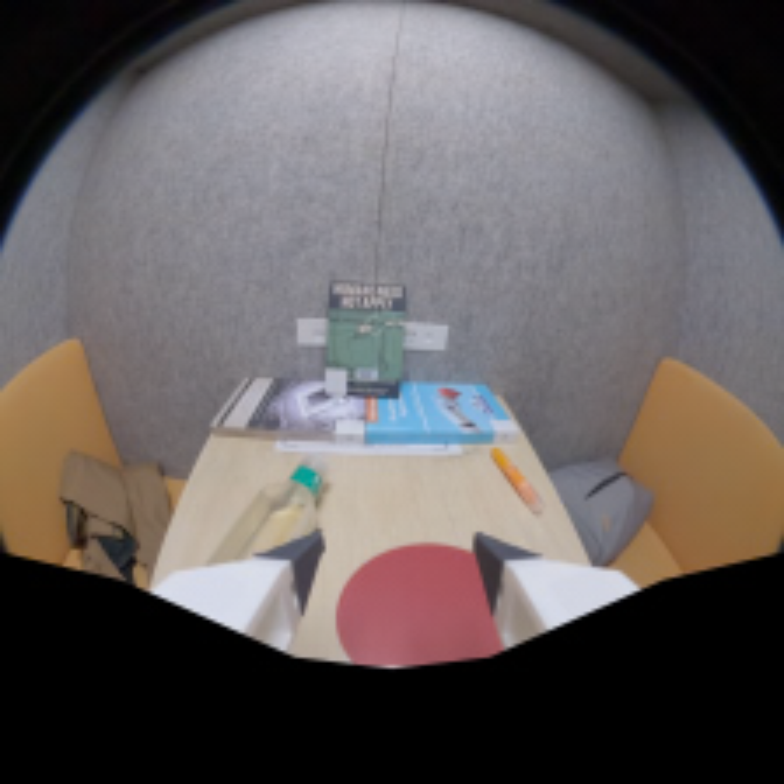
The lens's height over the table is 282 mm.
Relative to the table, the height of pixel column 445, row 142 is 527 mm.
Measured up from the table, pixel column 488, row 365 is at 68 mm.
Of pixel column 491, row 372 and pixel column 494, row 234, pixel column 494, row 234 is higher.
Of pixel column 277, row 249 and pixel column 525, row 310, pixel column 525, row 310 is lower.
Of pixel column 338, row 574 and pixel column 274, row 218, pixel column 274, row 218 is higher.
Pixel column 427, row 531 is 0 mm above the table.
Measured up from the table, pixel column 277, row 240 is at 305 mm.
